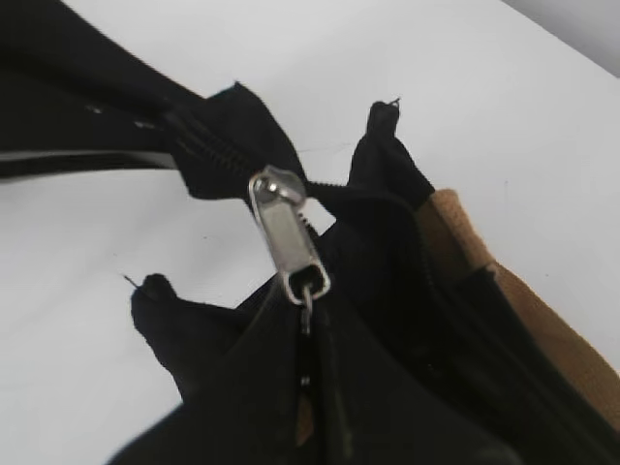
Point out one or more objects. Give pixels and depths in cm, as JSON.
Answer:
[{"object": "silver zipper", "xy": [288, 241], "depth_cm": 11.0}]

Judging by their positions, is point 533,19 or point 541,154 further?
point 533,19

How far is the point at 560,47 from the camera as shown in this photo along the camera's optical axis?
15.06 inches

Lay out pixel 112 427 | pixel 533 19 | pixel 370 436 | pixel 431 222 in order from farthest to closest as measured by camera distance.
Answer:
pixel 533 19, pixel 112 427, pixel 431 222, pixel 370 436

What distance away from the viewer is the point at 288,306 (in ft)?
0.326

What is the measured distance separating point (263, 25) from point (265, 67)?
1.56 inches

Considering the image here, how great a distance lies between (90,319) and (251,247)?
0.353 feet

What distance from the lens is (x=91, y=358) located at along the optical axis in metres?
0.289

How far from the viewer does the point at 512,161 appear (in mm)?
350

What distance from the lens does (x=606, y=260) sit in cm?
32.2

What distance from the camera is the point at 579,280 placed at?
31.8 centimetres

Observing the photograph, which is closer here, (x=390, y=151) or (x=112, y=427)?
(x=390, y=151)

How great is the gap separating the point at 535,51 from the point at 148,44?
30.8cm

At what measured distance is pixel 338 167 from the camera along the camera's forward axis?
0.345 metres

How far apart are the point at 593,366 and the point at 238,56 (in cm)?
31.3

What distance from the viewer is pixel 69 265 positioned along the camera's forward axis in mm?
309

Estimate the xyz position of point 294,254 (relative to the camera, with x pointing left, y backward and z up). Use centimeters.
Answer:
(0.4, -10.9, -0.9)

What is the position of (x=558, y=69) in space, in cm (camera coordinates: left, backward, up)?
(-19.3, -37.6, 11.4)
